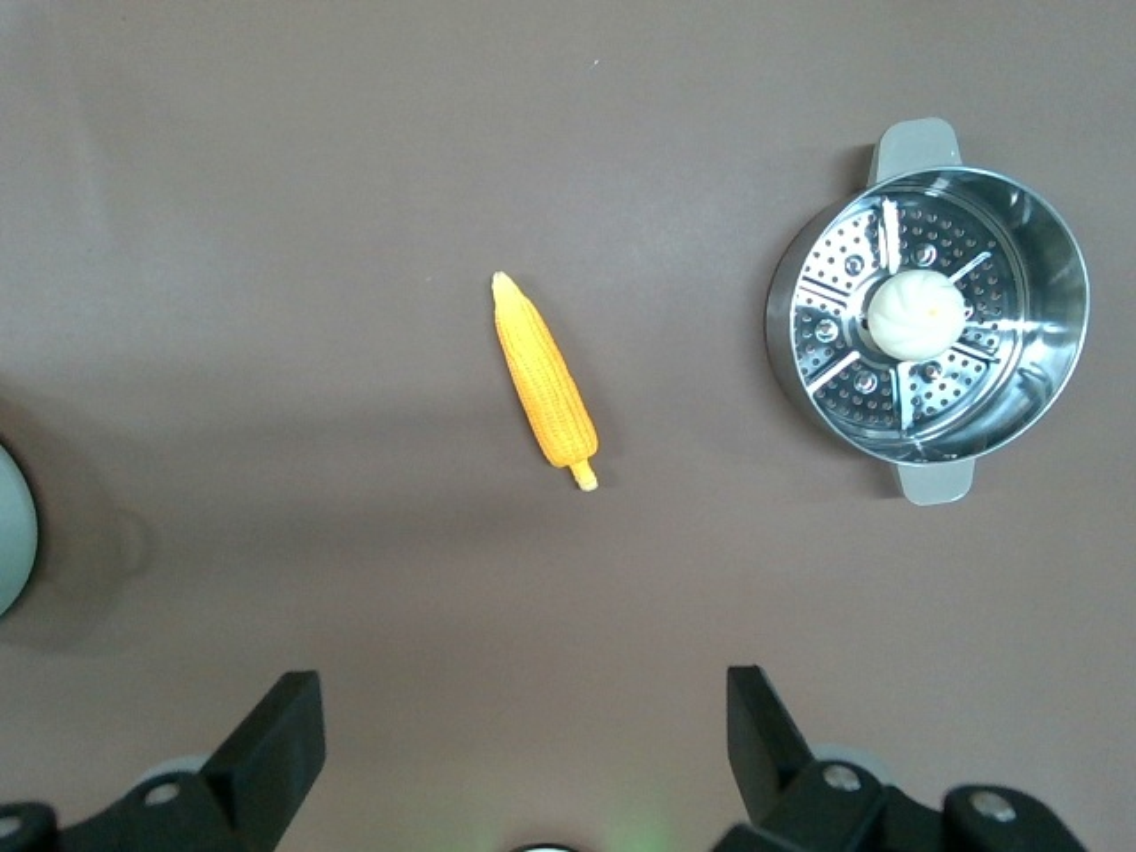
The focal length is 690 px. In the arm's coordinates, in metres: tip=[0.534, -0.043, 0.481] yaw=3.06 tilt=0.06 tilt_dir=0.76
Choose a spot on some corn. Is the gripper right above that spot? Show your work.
Corn: at (558, 418)
Where the gripper would land: (575, 415)
Offset right in the image ≈ -0.016 m
Offset up in the image ≈ -0.001 m
Image right, in the arm's axes = (cos(yaw), sin(yaw)) = (cos(3.06), sin(3.06)) = (-0.997, 0.082)
Image up, in the arm's axes = (-sin(yaw), cos(yaw)) = (-0.082, -0.997)
Move = offset right × image right + offset up × image up = -0.016 × (-0.997, 0.082) + (-0.001) × (-0.082, -0.997) = (0.016, 0.000) m
Target = tip + move = (0.534, -0.043) + (0.016, 0.000) = (0.550, -0.043) m
Distance to move = √(0.016² + 0.000²) = 0.016 m
Lined up (within 0.02 m)? 0.016 < 0.02, so yes
